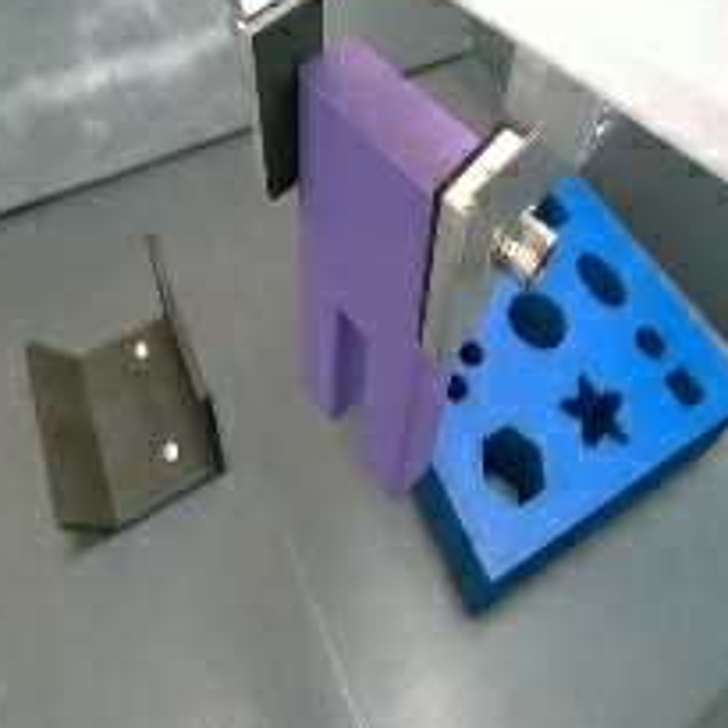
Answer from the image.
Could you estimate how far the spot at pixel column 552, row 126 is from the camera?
That's 9.4cm.

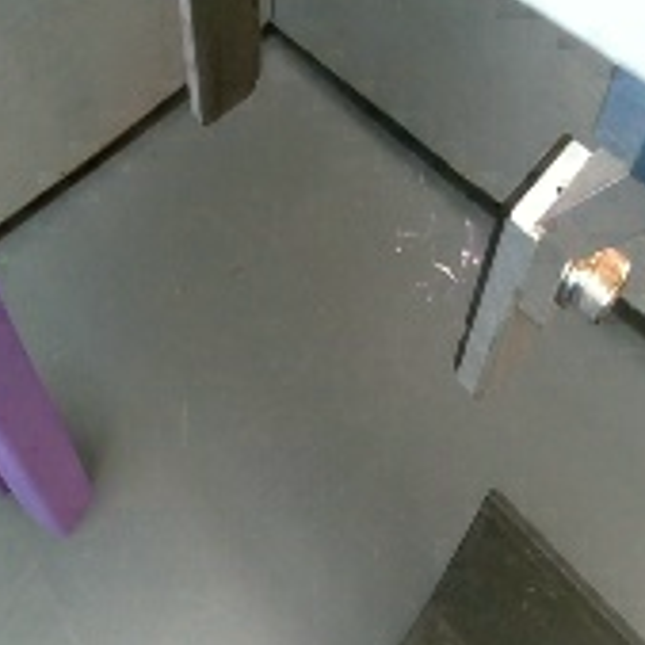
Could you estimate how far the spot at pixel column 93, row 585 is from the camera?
That's 22.8cm.

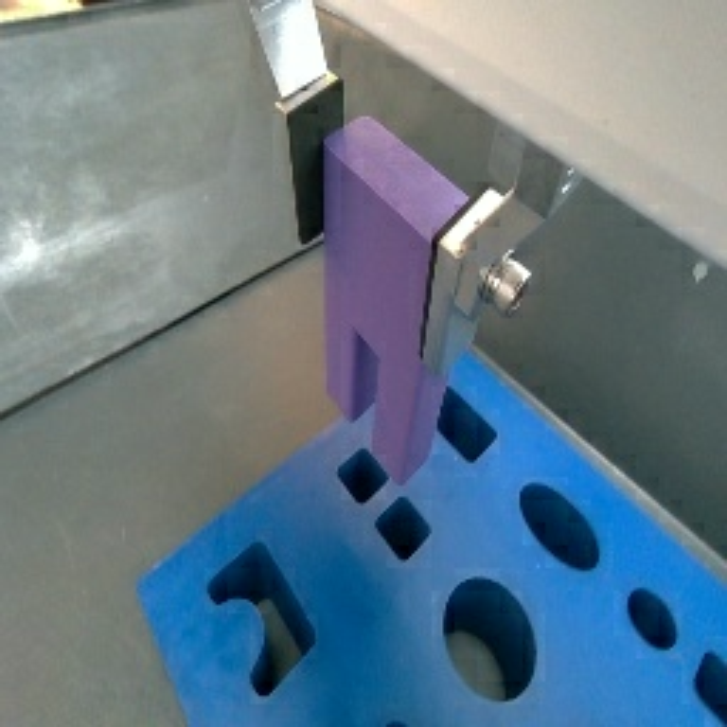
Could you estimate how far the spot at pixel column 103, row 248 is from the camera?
That's 36.5cm.

